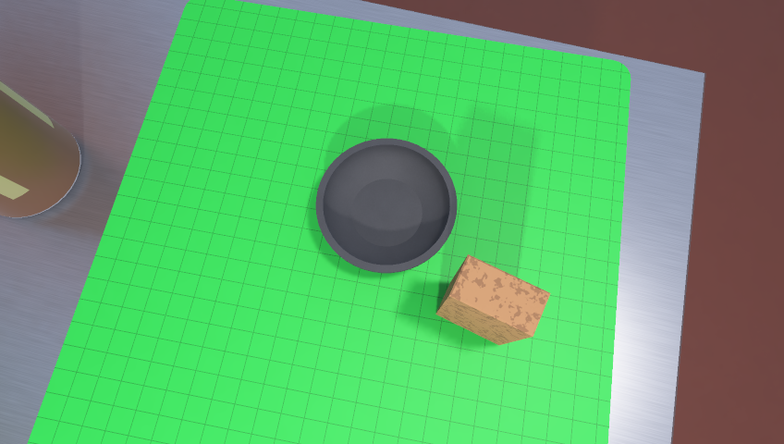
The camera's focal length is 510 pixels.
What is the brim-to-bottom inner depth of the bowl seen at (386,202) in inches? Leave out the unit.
0.7
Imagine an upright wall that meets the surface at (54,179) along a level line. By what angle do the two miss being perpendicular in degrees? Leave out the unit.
90
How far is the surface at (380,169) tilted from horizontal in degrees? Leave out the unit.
32
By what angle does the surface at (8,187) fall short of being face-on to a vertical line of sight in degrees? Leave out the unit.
90
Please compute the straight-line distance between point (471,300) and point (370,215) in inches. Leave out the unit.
4.1
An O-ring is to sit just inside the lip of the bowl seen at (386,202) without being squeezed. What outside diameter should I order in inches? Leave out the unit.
2.9
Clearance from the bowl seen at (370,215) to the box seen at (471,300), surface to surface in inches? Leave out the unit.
0.6
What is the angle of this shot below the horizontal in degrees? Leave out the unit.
74
